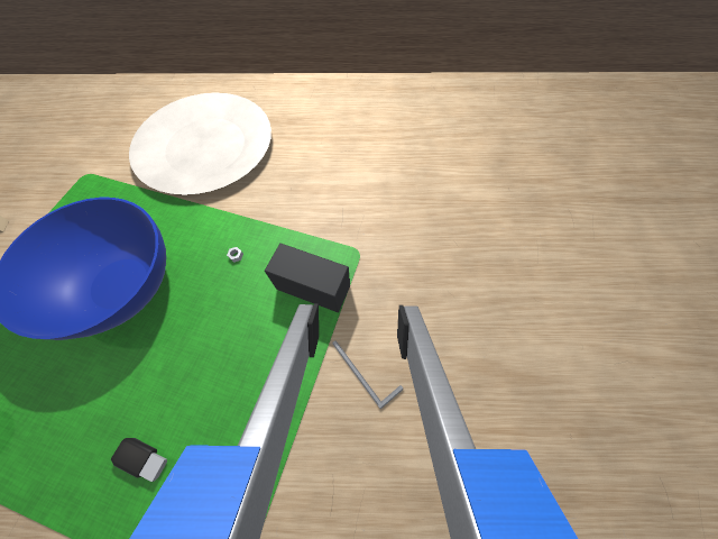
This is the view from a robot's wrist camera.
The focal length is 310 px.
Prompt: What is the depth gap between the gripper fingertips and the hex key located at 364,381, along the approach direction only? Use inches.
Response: around 5.6 in

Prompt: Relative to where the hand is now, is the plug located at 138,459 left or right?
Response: left

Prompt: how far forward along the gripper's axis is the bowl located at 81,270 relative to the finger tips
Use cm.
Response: around 22.7 cm

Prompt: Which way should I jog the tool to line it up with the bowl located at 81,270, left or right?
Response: left

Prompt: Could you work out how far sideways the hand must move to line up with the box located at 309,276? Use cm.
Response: 5.3 cm left

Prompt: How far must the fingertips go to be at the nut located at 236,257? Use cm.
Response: around 28.9 cm

